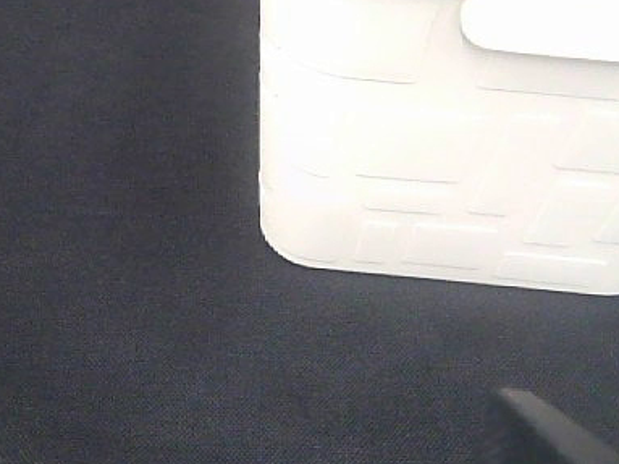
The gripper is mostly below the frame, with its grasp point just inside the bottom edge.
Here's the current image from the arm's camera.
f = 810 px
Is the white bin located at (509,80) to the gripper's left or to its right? Measured against the claw, the white bin lies right.
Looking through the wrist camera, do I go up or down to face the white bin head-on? Aiming the end effector at the white bin requires, in the camera image, a move up.
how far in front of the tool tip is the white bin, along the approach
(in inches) Ignoring sideways offset, the white bin is ahead of the fingertips along the gripper's axis by 8.6 inches.
